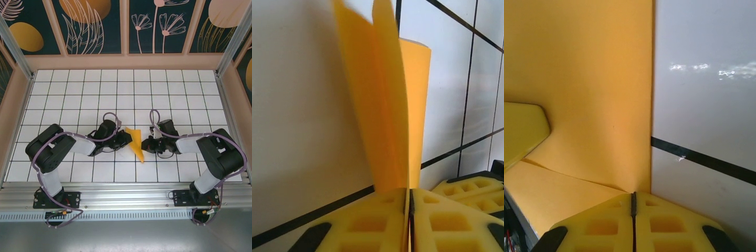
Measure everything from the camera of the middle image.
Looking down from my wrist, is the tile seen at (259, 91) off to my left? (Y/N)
Y.
